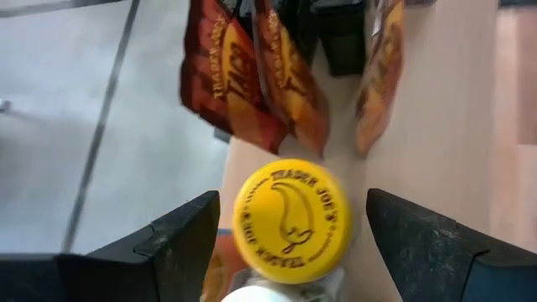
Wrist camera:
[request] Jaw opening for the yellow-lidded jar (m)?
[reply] 0.048 m.
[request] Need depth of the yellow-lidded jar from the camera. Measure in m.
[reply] 0.107 m.
